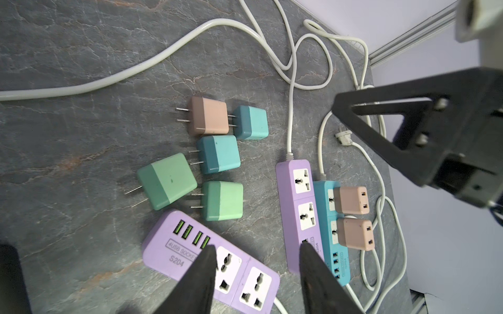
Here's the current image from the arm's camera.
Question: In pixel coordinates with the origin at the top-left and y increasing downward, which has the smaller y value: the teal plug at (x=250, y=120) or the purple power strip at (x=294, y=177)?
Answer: the teal plug

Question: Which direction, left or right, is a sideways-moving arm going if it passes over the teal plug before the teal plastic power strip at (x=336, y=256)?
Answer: right

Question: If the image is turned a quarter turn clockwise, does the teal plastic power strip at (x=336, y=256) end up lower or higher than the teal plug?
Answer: lower

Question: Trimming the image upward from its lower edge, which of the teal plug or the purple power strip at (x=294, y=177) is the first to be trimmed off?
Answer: the purple power strip

